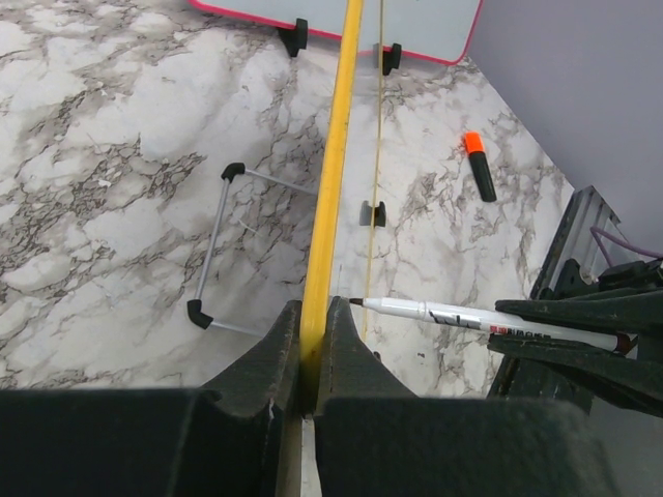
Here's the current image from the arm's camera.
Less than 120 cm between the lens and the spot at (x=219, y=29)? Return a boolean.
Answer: True
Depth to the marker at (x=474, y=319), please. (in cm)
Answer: The camera is 20.7 cm from the marker at (x=474, y=319).
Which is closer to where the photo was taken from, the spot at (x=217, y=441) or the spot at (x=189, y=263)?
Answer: That would be the spot at (x=217, y=441).
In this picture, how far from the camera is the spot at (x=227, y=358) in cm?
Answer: Depth: 34.9 cm.
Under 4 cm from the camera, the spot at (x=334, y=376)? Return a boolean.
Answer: False
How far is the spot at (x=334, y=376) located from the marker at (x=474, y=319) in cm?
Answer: The distance is about 14.0 cm.
